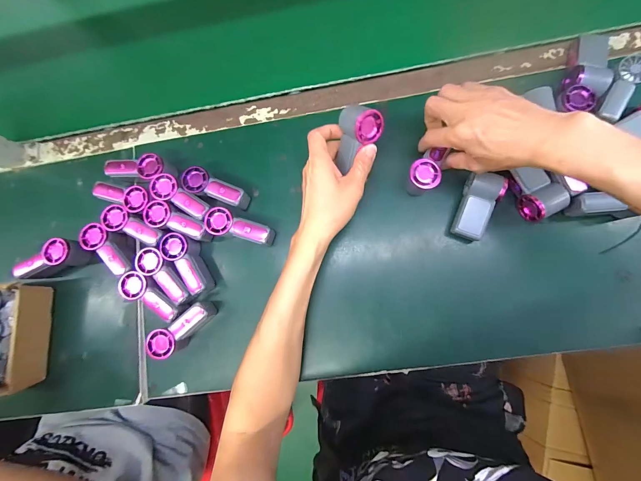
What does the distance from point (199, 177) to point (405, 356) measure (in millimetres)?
386

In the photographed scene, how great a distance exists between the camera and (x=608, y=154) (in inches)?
10.85

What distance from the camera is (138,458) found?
0.51 meters

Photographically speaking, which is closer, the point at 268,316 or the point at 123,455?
the point at 268,316

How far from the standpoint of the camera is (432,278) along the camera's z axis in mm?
417

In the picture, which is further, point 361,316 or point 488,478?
point 361,316

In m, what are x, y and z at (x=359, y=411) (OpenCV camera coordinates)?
(0.063, 0.277, 0.477)

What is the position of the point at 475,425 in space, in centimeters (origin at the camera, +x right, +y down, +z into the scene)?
(23.1, 27.6, 43.8)

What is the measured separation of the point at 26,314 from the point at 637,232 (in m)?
0.85

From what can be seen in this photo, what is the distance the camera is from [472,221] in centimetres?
39.7

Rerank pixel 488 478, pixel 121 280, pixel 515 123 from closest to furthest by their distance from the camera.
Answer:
pixel 488 478, pixel 515 123, pixel 121 280

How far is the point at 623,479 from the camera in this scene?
50.5 cm

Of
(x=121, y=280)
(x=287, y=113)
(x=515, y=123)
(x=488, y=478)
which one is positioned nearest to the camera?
(x=488, y=478)

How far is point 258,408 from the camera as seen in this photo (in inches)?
13.25

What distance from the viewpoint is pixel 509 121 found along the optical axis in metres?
0.31

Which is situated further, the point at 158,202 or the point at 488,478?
the point at 158,202

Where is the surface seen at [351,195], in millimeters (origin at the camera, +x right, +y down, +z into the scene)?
(38, -54, 355)

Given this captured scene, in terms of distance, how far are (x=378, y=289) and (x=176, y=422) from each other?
49.0 centimetres

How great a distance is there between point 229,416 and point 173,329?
14.1cm

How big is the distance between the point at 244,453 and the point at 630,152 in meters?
0.48

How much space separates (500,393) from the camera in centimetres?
47.4

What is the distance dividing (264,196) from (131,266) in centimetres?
21.3

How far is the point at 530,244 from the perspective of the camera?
1.393ft
